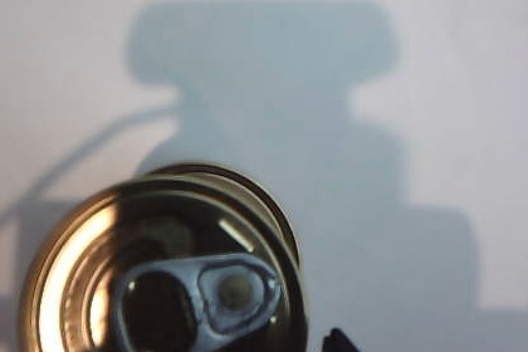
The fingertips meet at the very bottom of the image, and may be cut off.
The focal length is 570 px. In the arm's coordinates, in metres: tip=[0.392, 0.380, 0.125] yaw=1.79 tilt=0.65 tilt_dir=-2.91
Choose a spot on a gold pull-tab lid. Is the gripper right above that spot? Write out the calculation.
Gold pull-tab lid: at (167, 311)
Spot straight below the gripper: (164, 332)
Offset right in the image ≈ 0.001 m
Offset up in the image ≈ 0.004 m
Image right, in the arm's axes = (cos(yaw), sin(yaw)) = (cos(1.79), sin(1.79)) = (-0.217, 0.976)
Image up, in the arm's axes = (-sin(yaw), cos(yaw)) = (-0.976, -0.217)
Move = offset right * image right + offset up * image up = 0.001 * (-0.217, 0.976) + 0.004 * (-0.976, -0.217) = (-0.004, 0.000) m
New position = tip + move = (0.392, 0.380) + (-0.004, 0.000) = (0.388, 0.380) m
Distance to move = sqrt((-0.004)^2 + 0.000^2) = 0.004 m
Lined up (within 0.02 m)? 0.004 < 0.02, so yes
